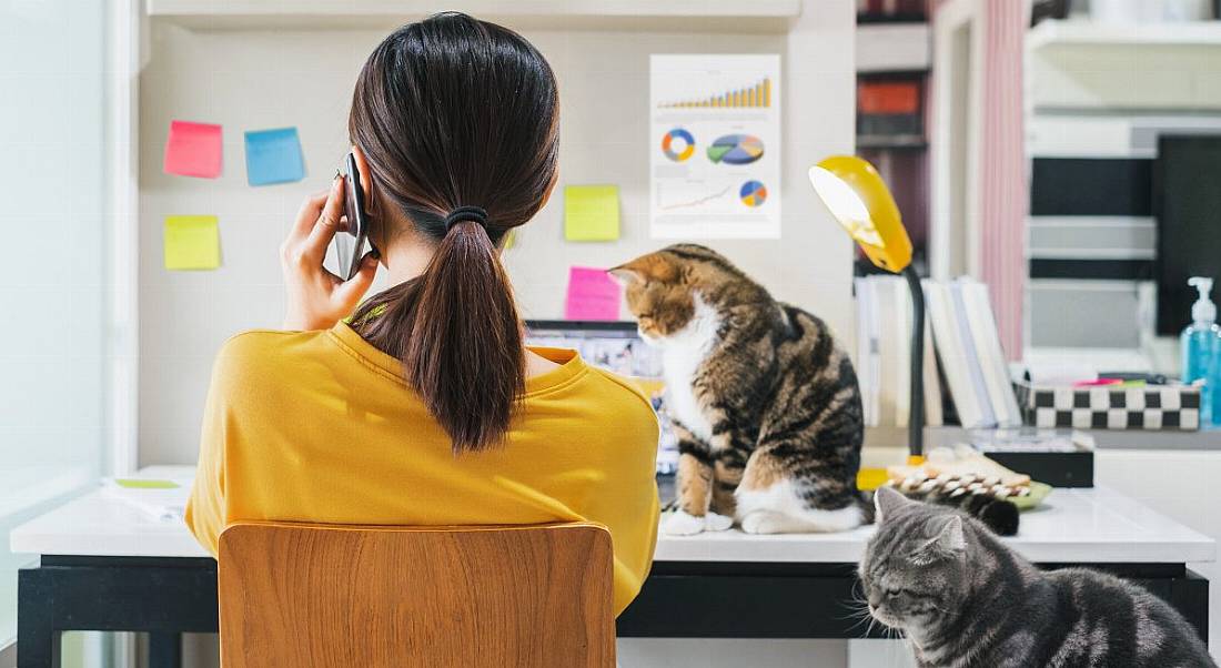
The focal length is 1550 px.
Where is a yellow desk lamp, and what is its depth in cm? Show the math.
Position in the image: (880, 248)
Edges: (846, 155), (922, 461)
Span in pixels = sqrt((922 - 846)**2 + (461 - 155)**2) = 315 px
Physical span ~ 40.2 cm
Distance from the camera = focal length * physical span / span in pixels = 1550 * 40.2 / 315 = 197.8 cm
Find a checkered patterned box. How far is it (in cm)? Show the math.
Position in the image: (1111, 407)
Edges: (1018, 402), (1199, 410)
Span in pixels = sqrt((1199 - 1018)**2 + (410 - 402)**2) = 181 px
Physical span ~ 26.1 cm
Distance from the camera = focal length * physical span / span in pixels = 1550 * 26.1 / 181 = 223.5 cm
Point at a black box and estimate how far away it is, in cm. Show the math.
Position in the image: (1040, 453)
Edges: (968, 437), (1093, 465)
Span in pixels = sqrt((1093 - 968)**2 + (465 - 437)**2) = 128 px
Physical span ~ 17.5 cm
Distance from the camera = focal length * physical span / span in pixels = 1550 * 17.5 / 128 = 211.9 cm
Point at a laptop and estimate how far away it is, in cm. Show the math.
Position in the image: (615, 361)
Edges: (526, 320), (678, 451)
Span in pixels = sqrt((678 - 526)**2 + (451 - 320)**2) = 201 px
Physical span ~ 27.9 cm
Distance from the camera = focal length * physical span / span in pixels = 1550 * 27.9 / 201 = 215.1 cm
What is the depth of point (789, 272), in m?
2.262
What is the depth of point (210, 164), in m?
2.243
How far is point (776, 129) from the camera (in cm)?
224.6
